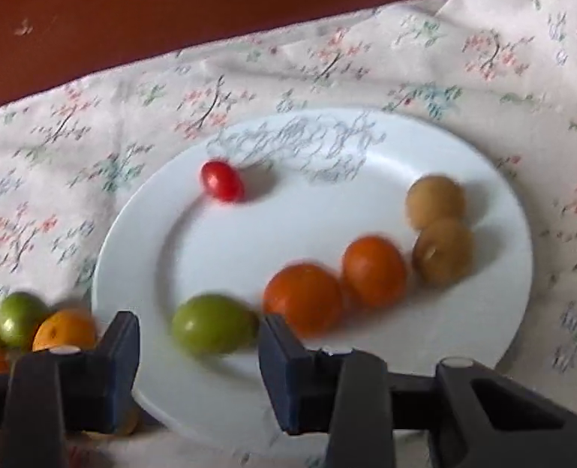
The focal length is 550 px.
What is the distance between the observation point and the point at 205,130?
358mm

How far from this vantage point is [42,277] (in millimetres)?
289

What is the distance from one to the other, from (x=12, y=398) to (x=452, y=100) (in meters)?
0.30

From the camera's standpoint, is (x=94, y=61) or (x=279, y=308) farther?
(x=94, y=61)

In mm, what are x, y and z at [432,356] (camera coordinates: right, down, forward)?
(58, 49, 215)

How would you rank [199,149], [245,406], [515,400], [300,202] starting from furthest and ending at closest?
[199,149], [300,202], [245,406], [515,400]

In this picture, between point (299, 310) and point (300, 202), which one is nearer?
point (299, 310)

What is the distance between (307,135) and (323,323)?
0.433 feet

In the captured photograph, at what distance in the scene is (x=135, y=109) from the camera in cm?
37.8

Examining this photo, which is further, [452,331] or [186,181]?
[186,181]

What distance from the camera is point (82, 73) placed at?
1.342 ft

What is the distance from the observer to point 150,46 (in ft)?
1.32

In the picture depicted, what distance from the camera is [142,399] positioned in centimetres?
21.0

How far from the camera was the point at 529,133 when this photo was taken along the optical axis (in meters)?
0.30

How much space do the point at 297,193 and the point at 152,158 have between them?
10.7cm

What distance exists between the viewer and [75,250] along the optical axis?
0.30 meters

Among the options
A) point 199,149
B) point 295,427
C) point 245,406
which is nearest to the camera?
point 295,427

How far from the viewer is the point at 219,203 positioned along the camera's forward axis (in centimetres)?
29.8

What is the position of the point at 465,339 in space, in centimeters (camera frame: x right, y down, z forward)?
(7.2, 4.3, 21.6)

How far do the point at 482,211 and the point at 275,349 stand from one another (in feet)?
0.58

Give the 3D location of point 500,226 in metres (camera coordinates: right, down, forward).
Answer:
(0.100, -0.002, 0.250)

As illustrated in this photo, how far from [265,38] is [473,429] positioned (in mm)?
378

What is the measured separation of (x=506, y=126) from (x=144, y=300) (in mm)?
222
